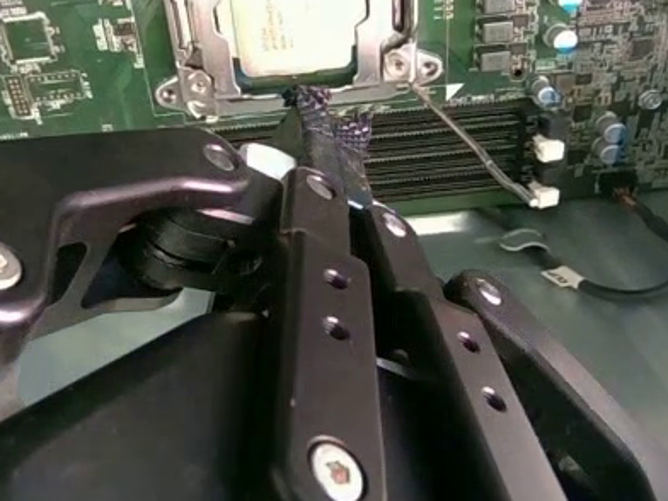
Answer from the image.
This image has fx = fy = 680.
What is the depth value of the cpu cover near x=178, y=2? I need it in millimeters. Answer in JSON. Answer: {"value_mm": 211}
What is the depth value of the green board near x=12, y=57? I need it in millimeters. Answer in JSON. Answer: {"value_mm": 222}
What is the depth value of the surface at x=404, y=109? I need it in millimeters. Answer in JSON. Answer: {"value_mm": 248}
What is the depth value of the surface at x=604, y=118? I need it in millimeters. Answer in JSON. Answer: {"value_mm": 258}
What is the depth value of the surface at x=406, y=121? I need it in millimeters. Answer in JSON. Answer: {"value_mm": 251}
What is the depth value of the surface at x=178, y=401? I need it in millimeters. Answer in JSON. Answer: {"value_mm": 71}
